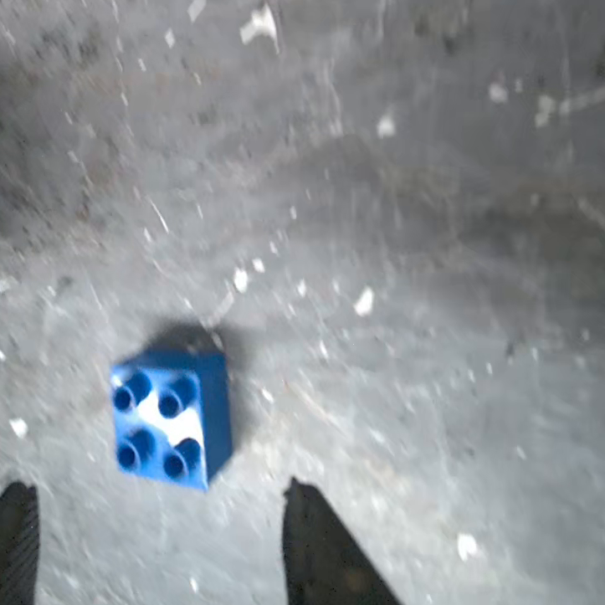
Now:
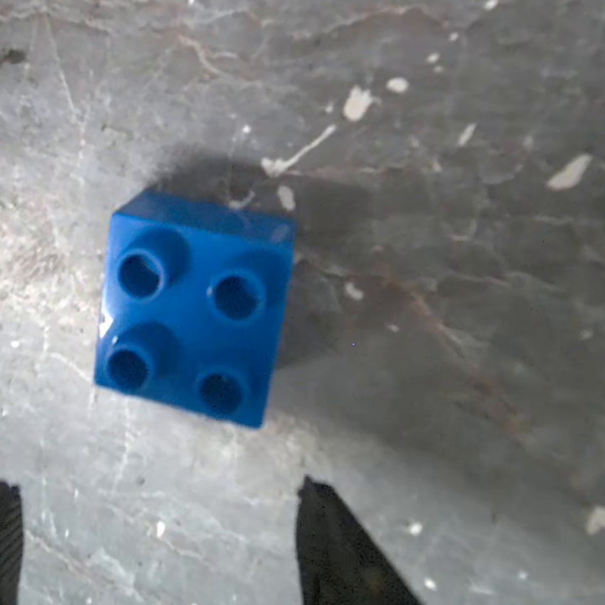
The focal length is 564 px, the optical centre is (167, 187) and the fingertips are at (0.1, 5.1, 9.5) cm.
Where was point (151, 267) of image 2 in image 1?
[128, 393]
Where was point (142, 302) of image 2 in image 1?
[126, 416]
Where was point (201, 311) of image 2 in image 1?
[155, 417]
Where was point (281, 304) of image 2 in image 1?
[194, 405]
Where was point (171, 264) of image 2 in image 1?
[137, 389]
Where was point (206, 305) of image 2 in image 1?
[155, 412]
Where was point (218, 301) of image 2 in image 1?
[160, 408]
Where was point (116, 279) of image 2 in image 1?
[114, 402]
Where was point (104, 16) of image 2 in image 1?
[107, 253]
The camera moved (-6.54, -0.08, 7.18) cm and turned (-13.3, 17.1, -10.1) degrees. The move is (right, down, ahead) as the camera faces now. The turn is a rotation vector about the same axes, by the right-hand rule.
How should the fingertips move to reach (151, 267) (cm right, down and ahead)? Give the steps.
Match in image 1: (128, 393)
Lens distortion: small
Without the rotation = (128, 393) rotated by (13.3, -17.1, 10.1) degrees = (-69, 238)
Shift in x = -69 - 151 = -220 px
Pixels from centre = -69 - 167 = -236 px
Depth = (focal length * move right - pixels from centre * move ahead) / shift = (564 * (-6.54) - (-236) * 7.18) / (-220) = (-3688.56 - (-1694.48)) / (-220) = -1994.08 / (-220) = 9.1 cm
Right of the camera = (x - centre x) * depth / focal length = (151 - 167) * 9.1 / 564 = -0.3 cm
Down from the camera = (y - centre y) * depth / focal length = (267 - 187) * 9.1 / 564 = 1.3 cm
Offset = (right, down, depth) - fingertips = (-0.3, 1.3, 9.1) - (0.1, 5.1, 9.5) = (-0.4, -3.8, -0.4) cm
Would the fingertips close on that exact spot? no
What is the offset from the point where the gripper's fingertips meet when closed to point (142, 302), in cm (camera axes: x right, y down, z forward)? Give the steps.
Match in image 1: (126, 416)
Lens distortion: small
Without the rotation = (126, 416) rotated by (13.3, -17.1, 10.1) degrees = (-74, 260)
Shift in x = -74 - 142 = -216 px
Pixels from centre = -74 - 167 = -241 px
Depth = (focal length * move right - pixels from centre * move ahead) / shift = (564 * (-6.54) - (-241) * 7.18) / (-216) = (-3688.56 - (-1730.38)) / (-216) = -1958.18 / (-216) = 9.1 cm
Right of the camera = (x - centre x) * depth / focal length = (142 - 167) * 9.1 / 564 = -0.4 cm
Down from the camera = (y - centre y) * depth / focal length = (302 - 187) * 9.1 / 564 = 1.9 cm
Offset = (right, down, depth) - fingertips = (-0.4, 1.9, 9.1) - (0.1, 5.1, 9.5) = (-0.5, -3.2, -0.4) cm
Would the fingertips close on that exact spot? no
